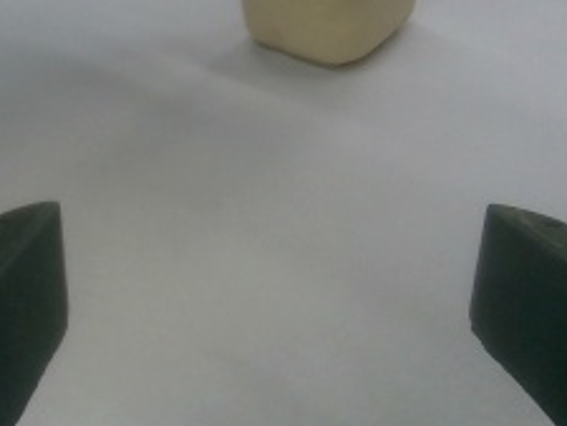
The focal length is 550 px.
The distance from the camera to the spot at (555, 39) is 32.3 cm.
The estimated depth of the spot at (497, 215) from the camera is 9.6 cm.
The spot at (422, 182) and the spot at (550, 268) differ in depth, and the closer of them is the spot at (550, 268).
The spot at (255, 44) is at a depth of 33.8 cm.
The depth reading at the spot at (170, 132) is 28.0 cm.
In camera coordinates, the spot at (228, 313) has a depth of 20.3 cm.
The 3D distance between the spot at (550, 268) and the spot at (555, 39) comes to 28.3 cm.
